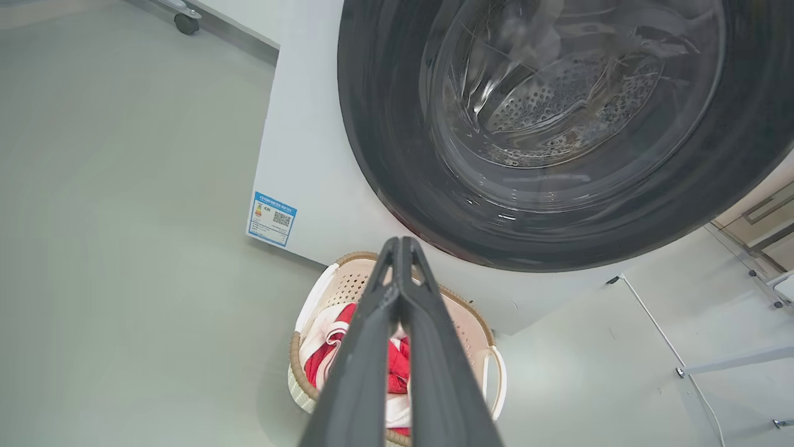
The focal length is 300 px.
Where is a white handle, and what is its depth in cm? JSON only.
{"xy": [492, 348], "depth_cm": 48.9}
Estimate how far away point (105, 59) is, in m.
0.676
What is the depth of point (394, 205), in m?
0.413
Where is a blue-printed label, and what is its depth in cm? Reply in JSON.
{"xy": [268, 225], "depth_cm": 52.3}
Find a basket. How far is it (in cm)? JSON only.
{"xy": [354, 270], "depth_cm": 49.9}
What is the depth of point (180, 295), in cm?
47.2
